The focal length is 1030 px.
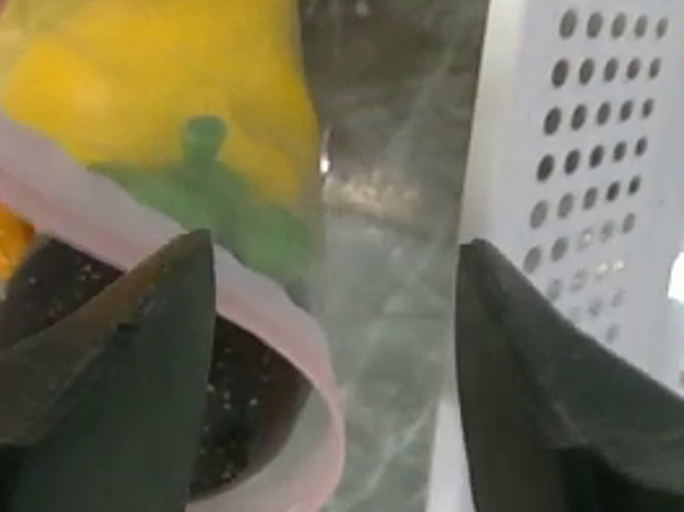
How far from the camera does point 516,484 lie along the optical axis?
8.1cm

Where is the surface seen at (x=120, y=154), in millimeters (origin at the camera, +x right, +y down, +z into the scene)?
(-43, -20, 198)

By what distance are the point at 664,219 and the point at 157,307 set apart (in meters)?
0.208

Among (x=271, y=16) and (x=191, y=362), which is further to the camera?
(x=271, y=16)

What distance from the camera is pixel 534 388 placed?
9.1 cm

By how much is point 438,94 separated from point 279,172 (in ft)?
0.423

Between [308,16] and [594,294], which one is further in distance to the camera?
[308,16]

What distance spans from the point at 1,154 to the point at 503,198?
0.388 ft

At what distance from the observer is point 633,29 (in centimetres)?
25.6

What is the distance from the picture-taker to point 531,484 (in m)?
0.075

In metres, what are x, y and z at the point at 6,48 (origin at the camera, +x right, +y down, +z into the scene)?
(-0.072, -0.045, 0.218)

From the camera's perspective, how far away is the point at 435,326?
35.1cm

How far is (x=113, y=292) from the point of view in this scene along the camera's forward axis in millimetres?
121

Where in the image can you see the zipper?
[331,435]

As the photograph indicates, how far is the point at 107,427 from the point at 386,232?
0.875ft

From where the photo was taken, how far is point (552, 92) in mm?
236

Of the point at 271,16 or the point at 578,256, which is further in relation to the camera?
the point at 578,256

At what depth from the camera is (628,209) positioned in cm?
28.1
